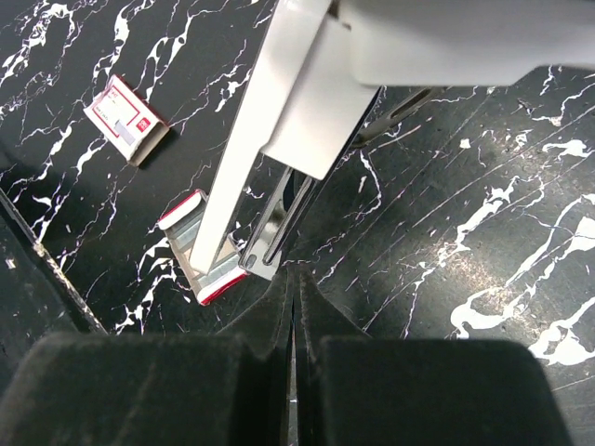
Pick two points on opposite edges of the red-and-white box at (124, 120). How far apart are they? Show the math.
Physical span: about 3.9 cm
Edge pixels: (107, 138), (143, 102)
Span in pixels = sqrt((143 - 107)^2 + (138 - 102)^2) = 51 px
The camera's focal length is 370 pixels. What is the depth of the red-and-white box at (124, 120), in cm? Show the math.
Depth = focal length * physical span / span in pixels = 370 * 3.9 / 51 = 28.3 cm
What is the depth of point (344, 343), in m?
0.03
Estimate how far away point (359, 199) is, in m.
0.23
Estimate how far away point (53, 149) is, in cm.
30.7
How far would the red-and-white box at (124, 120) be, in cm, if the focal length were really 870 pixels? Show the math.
Depth = focal length * physical span / span in pixels = 870 * 3.9 / 51 = 66.5 cm
